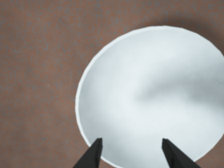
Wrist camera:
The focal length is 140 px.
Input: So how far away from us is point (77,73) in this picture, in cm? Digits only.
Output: 19.4
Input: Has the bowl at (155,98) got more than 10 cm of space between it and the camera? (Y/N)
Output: Y
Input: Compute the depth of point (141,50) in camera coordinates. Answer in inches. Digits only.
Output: 6.5
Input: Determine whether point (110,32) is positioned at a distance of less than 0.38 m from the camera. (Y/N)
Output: Y
